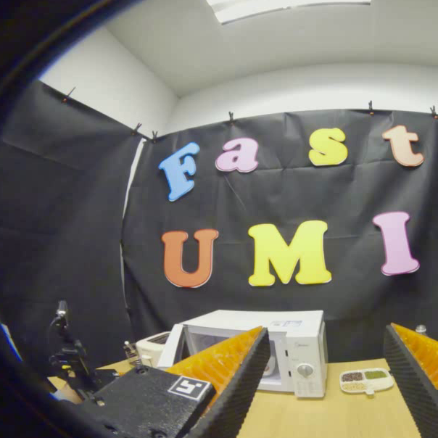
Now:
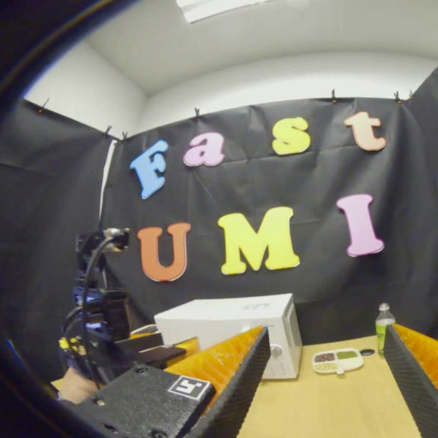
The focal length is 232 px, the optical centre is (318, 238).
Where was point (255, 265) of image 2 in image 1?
[285, 278]
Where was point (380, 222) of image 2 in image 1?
[416, 241]
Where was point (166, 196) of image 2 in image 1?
[195, 200]
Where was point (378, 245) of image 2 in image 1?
[414, 265]
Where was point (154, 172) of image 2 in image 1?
[184, 174]
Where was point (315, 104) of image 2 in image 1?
[353, 115]
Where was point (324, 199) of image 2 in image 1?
[360, 214]
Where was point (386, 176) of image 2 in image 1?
[423, 194]
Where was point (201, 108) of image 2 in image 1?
[236, 112]
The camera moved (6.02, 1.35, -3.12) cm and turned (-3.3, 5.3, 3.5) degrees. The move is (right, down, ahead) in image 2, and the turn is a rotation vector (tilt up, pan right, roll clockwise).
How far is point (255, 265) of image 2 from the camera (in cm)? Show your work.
In image 1: (285, 278)
Lens distortion: too large to triangulate
Estimated depth ~ 98.6 cm
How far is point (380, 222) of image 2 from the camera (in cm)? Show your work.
In image 1: (416, 241)
Lens distortion: too large to triangulate
Estimated depth ~ 102.1 cm
